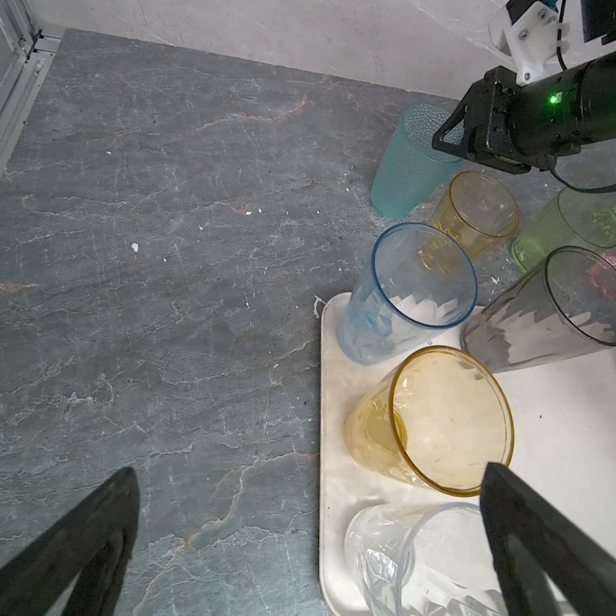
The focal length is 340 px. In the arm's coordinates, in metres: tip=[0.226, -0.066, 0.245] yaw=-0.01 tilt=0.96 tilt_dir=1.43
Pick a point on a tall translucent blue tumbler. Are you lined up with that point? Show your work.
Tall translucent blue tumbler: at (416, 168)
Where the gripper would land, going straight down: (260, 487)
Gap right in the picture ≈ 0.147 m
Gap up in the picture ≈ 0.287 m
Picture right, in the arm's axes = (cos(yaw), sin(yaw)) = (cos(-0.01), sin(-0.01)) = (1.000, -0.010)
Picture up, in the arm's axes = (-sin(yaw), cos(yaw)) = (0.010, 1.000)
Move = gap right × picture right + gap up × picture up = 0.147 × (1.000, -0.010) + 0.287 × (0.010, 1.000) = (0.150, 0.286) m
Target = tip + move = (0.226, -0.066) + (0.150, 0.286) = (0.376, 0.220) m
Length of the move = √(0.150² + 0.286²) = 0.323 m
Lined up (within 0.02 m)? 0.323 ≥ 0.02, so no
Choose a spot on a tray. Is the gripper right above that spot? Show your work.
Tray: at (587, 456)
Where the gripper would land, going straight down: (260, 487)
Gap right in the picture ≈ 0.349 m
Gap up in the picture ≈ 0.022 m
Picture right, in the arm's axes = (cos(yaw), sin(yaw)) = (cos(-0.01), sin(-0.01)) = (1.000, -0.010)
Picture up, in the arm's axes = (-sin(yaw), cos(yaw)) = (0.010, 1.000)
Move = gap right × picture right + gap up × picture up = 0.349 × (1.000, -0.010) + 0.022 × (0.010, 1.000) = (0.349, 0.019) m
Target = tip + move = (0.226, -0.066) + (0.349, 0.019) = (0.575, -0.047) m
Length of the move = √(0.349² + 0.019²) = 0.350 m
Lined up (within 0.02 m)? 0.350 ≥ 0.02, so no
